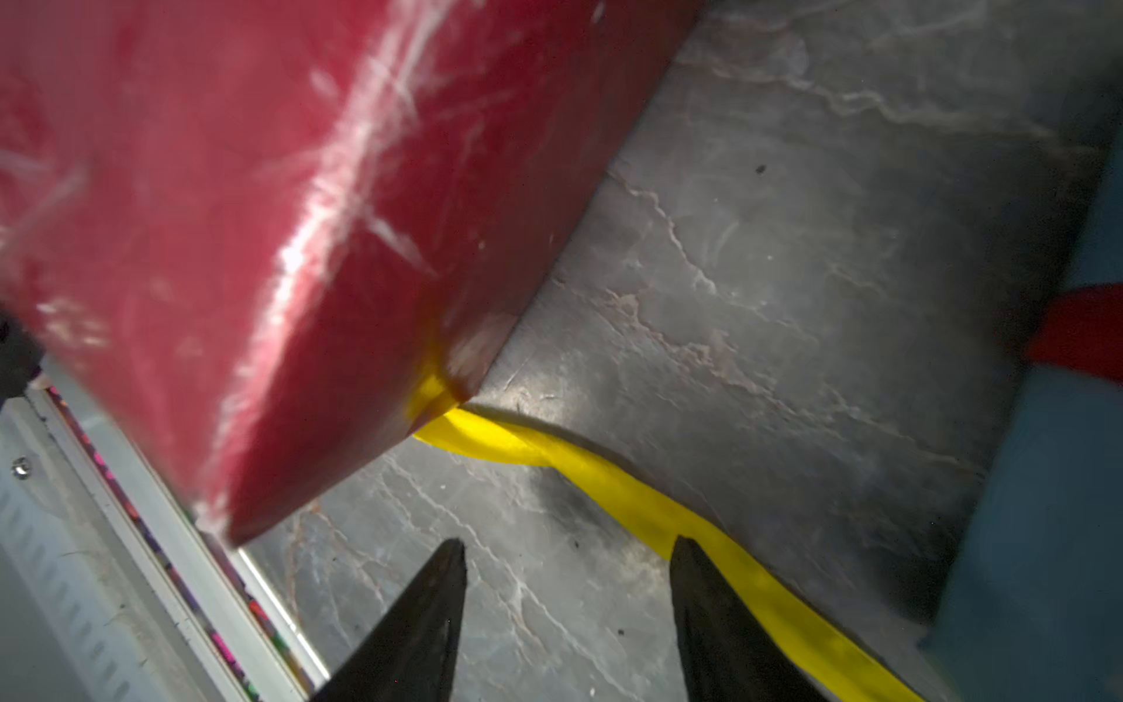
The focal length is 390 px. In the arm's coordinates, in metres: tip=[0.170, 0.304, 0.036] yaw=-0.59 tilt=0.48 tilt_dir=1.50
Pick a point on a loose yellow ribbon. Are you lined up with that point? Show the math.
Loose yellow ribbon: pixel (638, 510)
Going straight down, the gripper lands at: (587, 514)
Error right in the picture ≈ 0.015 m
Error up in the picture ≈ 0.004 m
Picture right, in the arm's axes = (cos(yaw), sin(yaw)) = (cos(-0.59), sin(-0.59)) = (0.831, -0.556)
Picture up, in the arm's axes = (-sin(yaw), cos(yaw)) = (0.556, 0.831)
Move = error right × picture right + error up × picture up = 0.015 × (0.831, -0.556) + 0.004 × (0.556, 0.831) = (0.015, -0.005) m
Target = tip + move = (0.170, 0.304) + (0.015, -0.005) = (0.185, 0.299) m
Distance to move = √(0.015² + (-0.005)²) = 0.016 m
Lined up (within 0.02 m)? 0.016 < 0.02, so yes
